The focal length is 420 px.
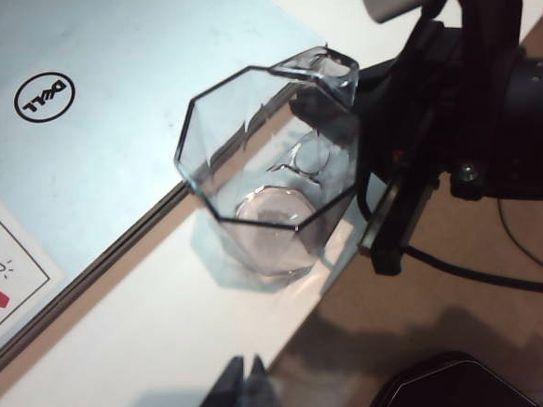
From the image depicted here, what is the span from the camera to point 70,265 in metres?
0.248

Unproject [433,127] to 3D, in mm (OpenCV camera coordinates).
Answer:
(71, -34, 184)

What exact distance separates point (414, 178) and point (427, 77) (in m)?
0.045

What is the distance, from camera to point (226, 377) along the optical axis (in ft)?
0.290

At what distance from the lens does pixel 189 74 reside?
11.54 inches

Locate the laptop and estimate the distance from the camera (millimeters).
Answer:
[104, 118], 282 millimeters

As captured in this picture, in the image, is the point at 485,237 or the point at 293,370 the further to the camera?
the point at 485,237

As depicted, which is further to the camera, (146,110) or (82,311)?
(146,110)

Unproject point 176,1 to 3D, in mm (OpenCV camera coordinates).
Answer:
(-70, -149, 317)

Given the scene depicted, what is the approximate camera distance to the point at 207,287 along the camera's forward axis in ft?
0.850

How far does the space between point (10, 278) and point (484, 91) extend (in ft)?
0.852

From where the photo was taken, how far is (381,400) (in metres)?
0.840

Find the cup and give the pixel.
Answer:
(263,193)

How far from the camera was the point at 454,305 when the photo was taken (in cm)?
94.6

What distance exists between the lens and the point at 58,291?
0.798 feet

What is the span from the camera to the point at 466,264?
97.6 centimetres

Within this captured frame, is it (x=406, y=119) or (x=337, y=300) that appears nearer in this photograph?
(x=406, y=119)

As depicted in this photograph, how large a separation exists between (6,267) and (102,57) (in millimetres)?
152

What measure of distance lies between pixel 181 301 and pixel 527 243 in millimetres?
983
